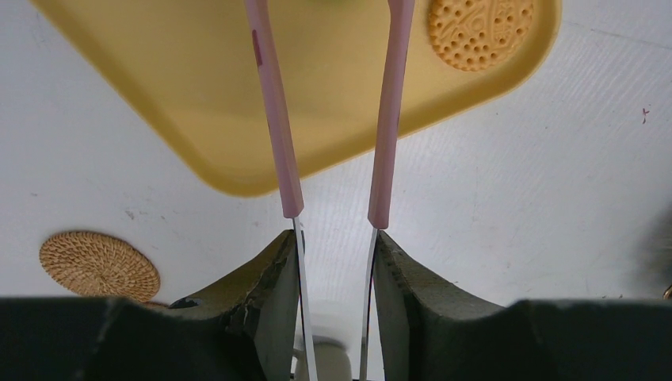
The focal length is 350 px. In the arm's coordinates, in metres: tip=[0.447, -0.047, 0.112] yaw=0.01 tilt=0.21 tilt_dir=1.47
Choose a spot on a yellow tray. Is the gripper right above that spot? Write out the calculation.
Yellow tray: at (166, 47)
Going straight down, the gripper lands at: (336, 140)
Error right in the picture ≈ -0.090 m
Error up in the picture ≈ 0.056 m
Picture right, in the arm's axes = (cos(yaw), sin(yaw)) = (cos(0.01), sin(0.01)) = (1.000, 0.010)
Picture up, in the arm's axes = (-sin(yaw), cos(yaw)) = (-0.010, 1.000)
Move = error right * picture right + error up * picture up = -0.090 * (1.000, 0.010) + 0.056 * (-0.010, 1.000) = (-0.091, 0.055) m
Target = tip + move = (0.447, -0.047) + (-0.091, 0.055) = (0.356, 0.008) m
Length of the move = sqrt((-0.091)^2 + 0.055^2) = 0.106 m
Lined up (within 0.02 m)? 0.106 >= 0.02, so no
